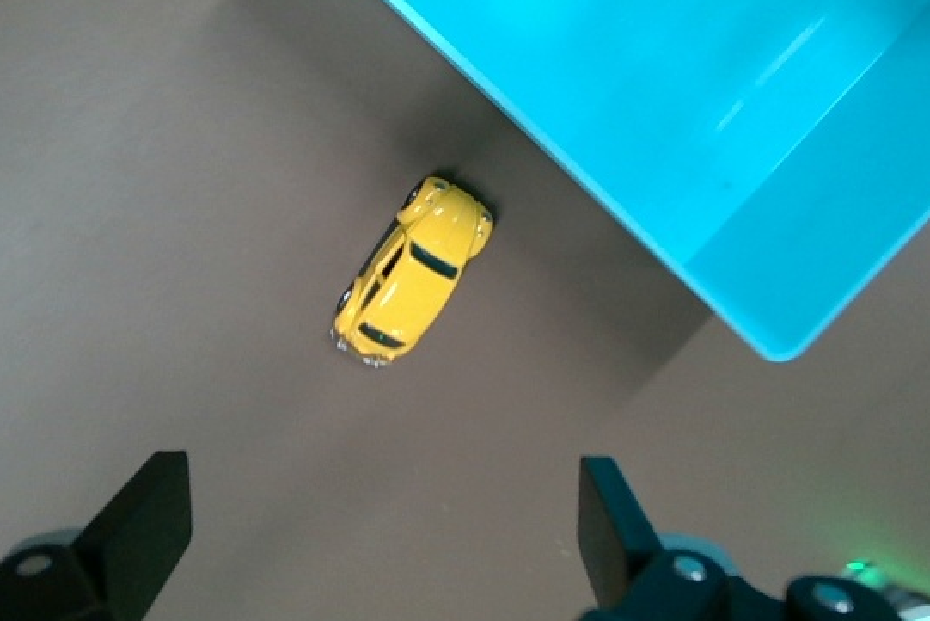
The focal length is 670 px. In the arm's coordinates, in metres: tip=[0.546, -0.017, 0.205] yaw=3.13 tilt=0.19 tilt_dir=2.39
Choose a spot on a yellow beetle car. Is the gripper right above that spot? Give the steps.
Yellow beetle car: at (408, 277)
Going straight down, the gripper lands at: (356, 248)
Error right in the image ~ 0.024 m
Error up in the image ~ -0.008 m
Image right, in the arm's axes = (cos(yaw), sin(yaw)) = (cos(3.13), sin(3.13)) = (-1.000, 0.012)
Image up, in the arm's axes = (-sin(yaw), cos(yaw)) = (-0.012, -1.000)
Move = error right * image right + error up * image up = 0.024 * (-1.000, 0.012) + (-0.008) * (-0.012, -1.000) = (-0.024, 0.008) m
Goal = tip + move = (0.546, -0.017) + (-0.024, 0.008) = (0.522, -0.009) m
Length of the move = sqrt((-0.024)**2 + 0.008**2) = 0.025 m
Lined up (within 0.02 m)? 0.025 >= 0.02, so no
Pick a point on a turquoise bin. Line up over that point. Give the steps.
Turquoise bin: at (722, 7)
Going straight down, the gripper lands at: (356, 248)
Error right in the image ~ 0.207 m
Error up in the image ~ 0.127 m
Image right, in the arm's axes = (cos(yaw), sin(yaw)) = (cos(3.13), sin(3.13)) = (-1.000, 0.012)
Image up, in the arm's axes = (-sin(yaw), cos(yaw)) = (-0.012, -1.000)
Move = error right * image right + error up * image up = 0.207 * (-1.000, 0.012) + 0.127 * (-0.012, -1.000) = (-0.209, -0.125) m
Goal = tip + move = (0.546, -0.017) + (-0.209, -0.125) = (0.337, -0.142) m
Length of the move = sqrt((-0.209)**2 + (-0.125)**2) = 0.244 m
Already lined up (within 0.02 m)? 0.244 >= 0.02, so no
